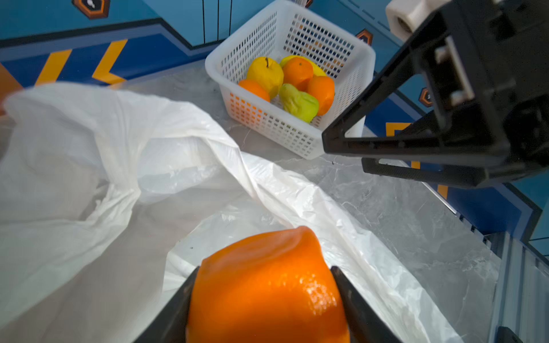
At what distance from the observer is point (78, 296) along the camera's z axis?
0.21 m

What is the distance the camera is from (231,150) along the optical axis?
0.14 m

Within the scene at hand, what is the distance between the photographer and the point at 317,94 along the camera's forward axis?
0.40 metres

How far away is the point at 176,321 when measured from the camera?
0.06 metres

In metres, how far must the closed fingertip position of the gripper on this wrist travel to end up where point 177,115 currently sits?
0.10

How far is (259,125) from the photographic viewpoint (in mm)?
358

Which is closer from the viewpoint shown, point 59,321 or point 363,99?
point 363,99

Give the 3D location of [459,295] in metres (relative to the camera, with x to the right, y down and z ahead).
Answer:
(0.331, 0.206, 0.332)

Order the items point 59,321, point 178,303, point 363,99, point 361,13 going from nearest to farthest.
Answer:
point 178,303, point 363,99, point 59,321, point 361,13

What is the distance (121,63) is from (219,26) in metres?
0.22

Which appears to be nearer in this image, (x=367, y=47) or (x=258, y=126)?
(x=258, y=126)

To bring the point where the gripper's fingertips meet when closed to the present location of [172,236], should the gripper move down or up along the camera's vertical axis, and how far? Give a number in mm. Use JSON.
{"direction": "down", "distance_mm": 37}

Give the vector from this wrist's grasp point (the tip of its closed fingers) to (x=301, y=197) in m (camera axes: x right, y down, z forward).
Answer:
(0.028, -0.029, 0.063)

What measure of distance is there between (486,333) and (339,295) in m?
0.46

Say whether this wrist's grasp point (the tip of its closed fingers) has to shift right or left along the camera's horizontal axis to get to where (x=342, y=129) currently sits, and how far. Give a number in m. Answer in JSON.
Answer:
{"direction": "right", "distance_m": 0.048}

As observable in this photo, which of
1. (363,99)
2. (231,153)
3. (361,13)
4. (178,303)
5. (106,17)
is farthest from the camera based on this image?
(361,13)

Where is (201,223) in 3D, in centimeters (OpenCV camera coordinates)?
(-9.8, 7.6, 28.2)

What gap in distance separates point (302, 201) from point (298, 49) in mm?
486

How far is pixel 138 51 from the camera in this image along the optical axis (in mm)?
375

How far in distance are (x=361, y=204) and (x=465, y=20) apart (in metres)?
0.33

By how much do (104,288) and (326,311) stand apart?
27.5cm

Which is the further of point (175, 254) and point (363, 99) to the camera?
point (175, 254)

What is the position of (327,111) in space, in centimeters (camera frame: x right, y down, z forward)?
(13.2, -11.8, 42.7)

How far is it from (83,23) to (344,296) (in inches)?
18.15

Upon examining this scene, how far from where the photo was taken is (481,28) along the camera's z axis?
73mm

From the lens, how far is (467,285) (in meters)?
0.35

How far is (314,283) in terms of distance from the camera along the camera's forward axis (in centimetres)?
7.1
